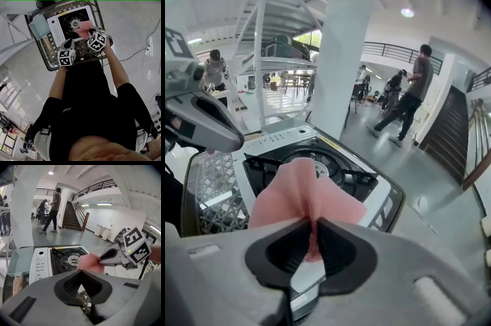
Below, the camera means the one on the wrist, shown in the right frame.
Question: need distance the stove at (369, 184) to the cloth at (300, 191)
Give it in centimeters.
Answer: 15.2 cm

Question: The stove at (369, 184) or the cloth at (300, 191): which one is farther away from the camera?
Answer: the stove

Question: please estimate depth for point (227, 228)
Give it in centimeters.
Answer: 14.5 cm

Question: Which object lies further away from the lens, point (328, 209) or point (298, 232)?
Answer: point (328, 209)

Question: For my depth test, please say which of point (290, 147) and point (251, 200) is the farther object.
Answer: point (290, 147)

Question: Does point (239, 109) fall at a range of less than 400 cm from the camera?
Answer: yes

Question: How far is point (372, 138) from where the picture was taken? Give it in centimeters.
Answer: 177.0 cm

